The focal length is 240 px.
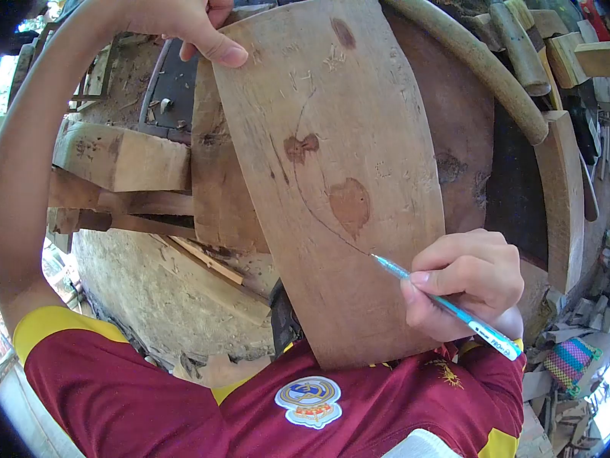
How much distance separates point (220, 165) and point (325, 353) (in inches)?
7.93

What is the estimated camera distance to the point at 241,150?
157 mm

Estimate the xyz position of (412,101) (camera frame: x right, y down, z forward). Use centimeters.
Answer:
(7.4, -9.0, 13.4)

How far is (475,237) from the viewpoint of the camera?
0.125 metres

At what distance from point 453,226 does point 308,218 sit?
0.123 m

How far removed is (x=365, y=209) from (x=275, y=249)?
74mm

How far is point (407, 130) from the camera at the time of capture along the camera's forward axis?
0.142 meters

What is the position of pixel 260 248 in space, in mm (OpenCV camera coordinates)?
(-37, 16, 195)

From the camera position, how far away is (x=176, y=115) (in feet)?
0.604

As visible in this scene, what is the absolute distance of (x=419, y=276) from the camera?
0.461ft

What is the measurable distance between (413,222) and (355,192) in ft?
0.166

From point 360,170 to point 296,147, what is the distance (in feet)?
0.151

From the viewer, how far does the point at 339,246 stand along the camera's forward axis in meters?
0.175

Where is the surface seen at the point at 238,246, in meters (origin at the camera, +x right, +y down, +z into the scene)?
(-0.057, 0.015, 0.195)

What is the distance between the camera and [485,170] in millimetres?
152

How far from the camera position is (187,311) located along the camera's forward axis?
3.588 ft

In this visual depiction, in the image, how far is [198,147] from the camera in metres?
0.169

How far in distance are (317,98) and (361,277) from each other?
13.8cm
